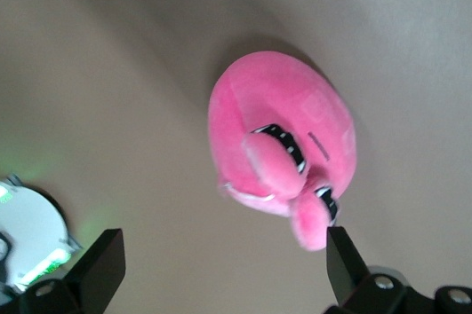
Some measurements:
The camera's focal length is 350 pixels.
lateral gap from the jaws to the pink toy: 40 mm to the right
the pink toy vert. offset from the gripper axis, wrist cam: 28 mm up
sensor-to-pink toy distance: 276 mm
